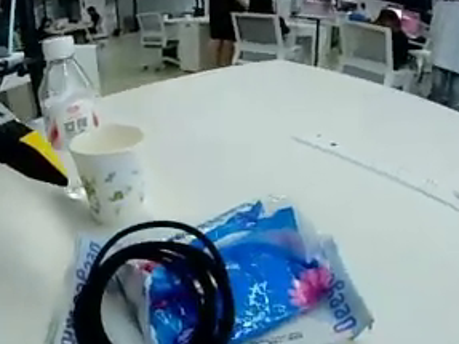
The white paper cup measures 5.9 cm across.
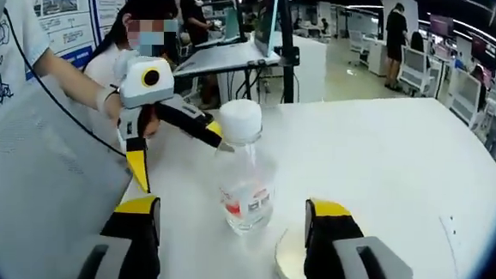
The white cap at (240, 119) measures 3.0 cm across.
